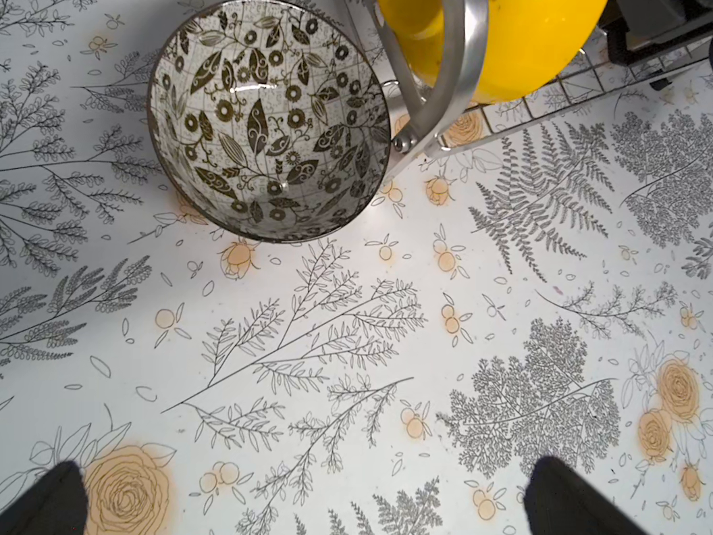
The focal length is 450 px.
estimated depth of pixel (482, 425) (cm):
29.3
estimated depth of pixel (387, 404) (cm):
27.0
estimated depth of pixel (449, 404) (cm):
28.6
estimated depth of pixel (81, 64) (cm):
22.5
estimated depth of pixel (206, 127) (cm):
23.4
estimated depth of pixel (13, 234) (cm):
20.1
